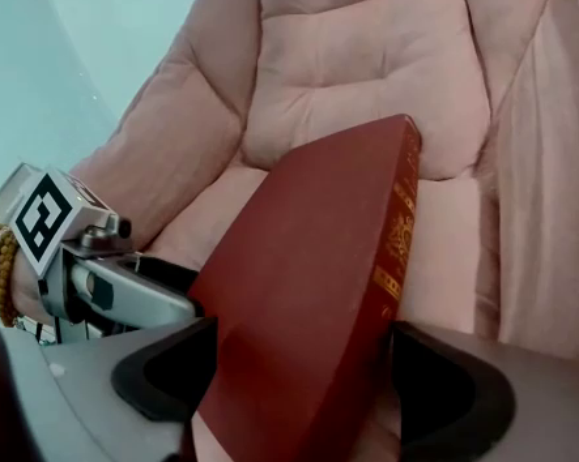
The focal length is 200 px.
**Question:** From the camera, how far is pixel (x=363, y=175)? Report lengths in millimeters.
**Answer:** It's about 117 mm away.

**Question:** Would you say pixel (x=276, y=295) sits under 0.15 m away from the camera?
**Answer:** Yes.

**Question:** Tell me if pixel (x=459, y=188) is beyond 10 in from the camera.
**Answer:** No.

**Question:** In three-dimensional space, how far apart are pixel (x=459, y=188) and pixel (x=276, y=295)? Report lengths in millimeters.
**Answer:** Around 182 mm, point to point.

